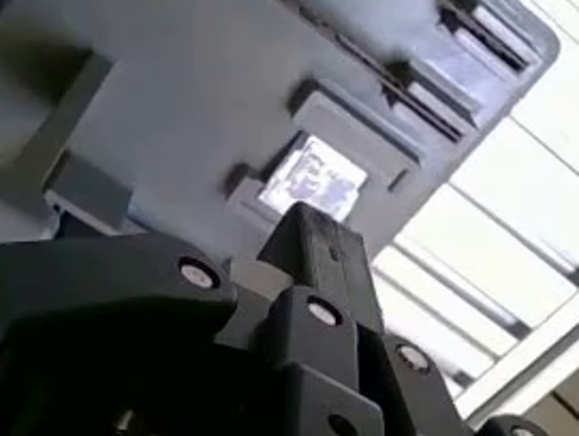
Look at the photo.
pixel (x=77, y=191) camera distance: 34.3 cm.
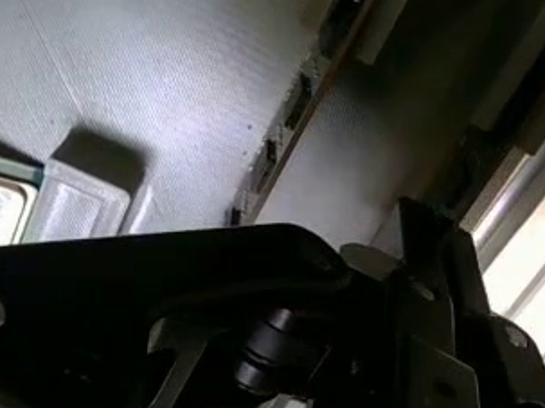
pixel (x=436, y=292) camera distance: 11.5 cm.
